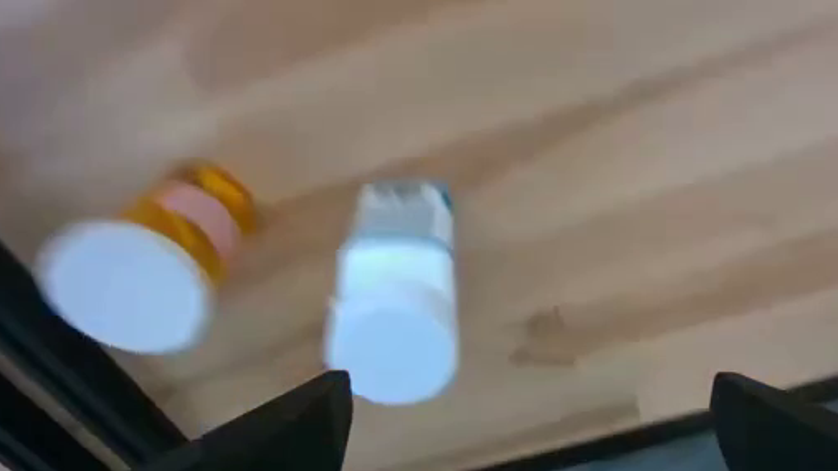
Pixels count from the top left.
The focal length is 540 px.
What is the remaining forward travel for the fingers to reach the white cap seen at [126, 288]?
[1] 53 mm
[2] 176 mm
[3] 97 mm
1
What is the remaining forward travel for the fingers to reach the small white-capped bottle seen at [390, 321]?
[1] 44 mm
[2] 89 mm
1
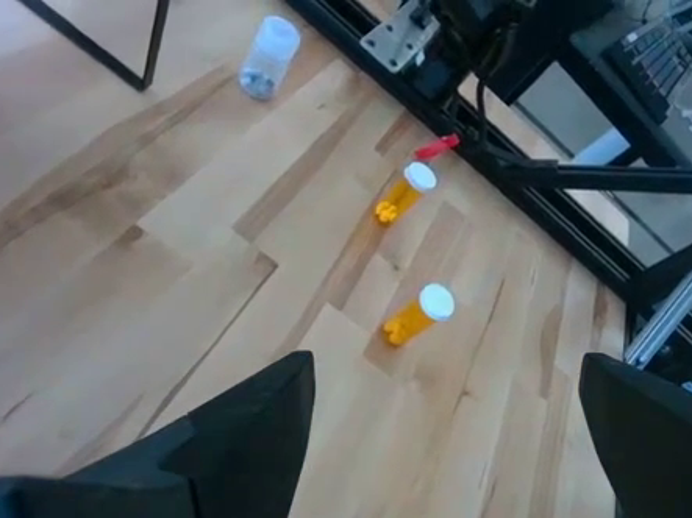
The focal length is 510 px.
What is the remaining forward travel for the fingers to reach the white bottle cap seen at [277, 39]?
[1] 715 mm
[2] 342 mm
2
